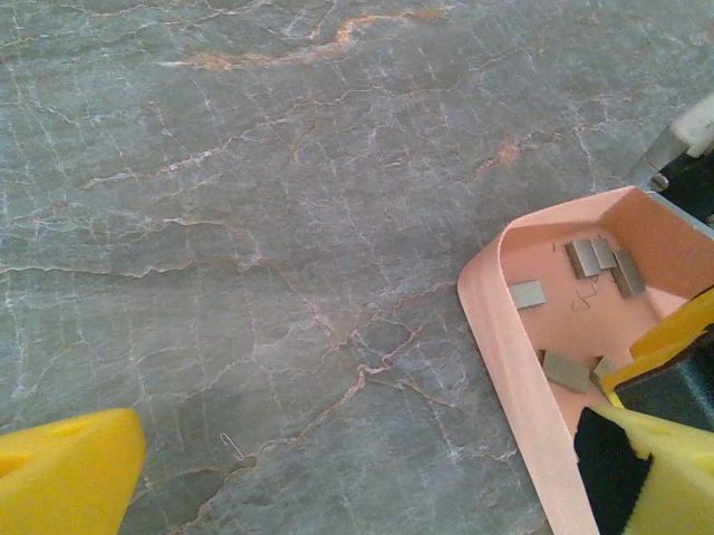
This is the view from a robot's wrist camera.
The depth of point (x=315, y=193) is 8.1 inches.
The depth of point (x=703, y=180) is 5.0 inches.
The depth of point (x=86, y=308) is 6.4 inches.
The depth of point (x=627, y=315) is 9.4 inches.
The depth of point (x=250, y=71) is 8.5 inches.
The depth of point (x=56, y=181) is 6.8 inches.
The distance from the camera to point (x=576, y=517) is 6.9 inches.
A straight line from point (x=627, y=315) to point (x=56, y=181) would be 11.2 inches long.
